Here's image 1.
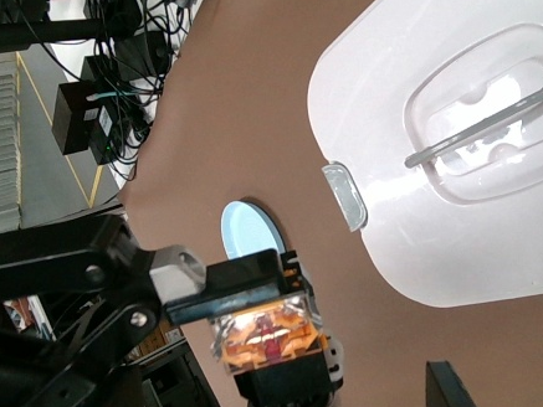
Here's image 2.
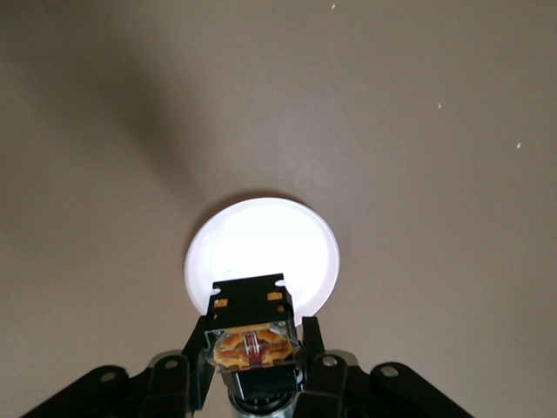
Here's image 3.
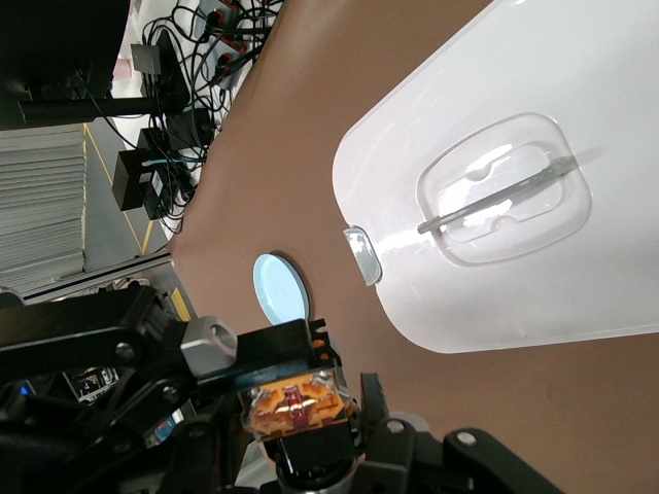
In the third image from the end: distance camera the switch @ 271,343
7.0 in from the camera.
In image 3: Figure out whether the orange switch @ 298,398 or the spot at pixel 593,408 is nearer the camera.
The orange switch @ 298,398 is nearer.
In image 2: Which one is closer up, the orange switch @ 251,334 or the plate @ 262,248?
It looks like the orange switch is nearer.
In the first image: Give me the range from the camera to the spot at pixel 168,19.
I'd say 35.2 in.
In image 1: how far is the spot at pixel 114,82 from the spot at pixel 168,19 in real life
Just about 12.0 in.
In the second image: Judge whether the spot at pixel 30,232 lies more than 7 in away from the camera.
Yes
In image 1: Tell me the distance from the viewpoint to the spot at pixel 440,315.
Its depth is about 23.1 in.
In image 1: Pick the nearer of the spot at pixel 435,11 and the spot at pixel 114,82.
Should be the spot at pixel 435,11.
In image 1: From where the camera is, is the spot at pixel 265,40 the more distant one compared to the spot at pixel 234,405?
No
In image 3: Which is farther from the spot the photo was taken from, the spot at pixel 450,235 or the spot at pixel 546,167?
The more distant is the spot at pixel 450,235.
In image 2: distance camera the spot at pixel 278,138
Around 14.8 in.
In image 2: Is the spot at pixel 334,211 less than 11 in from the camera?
No
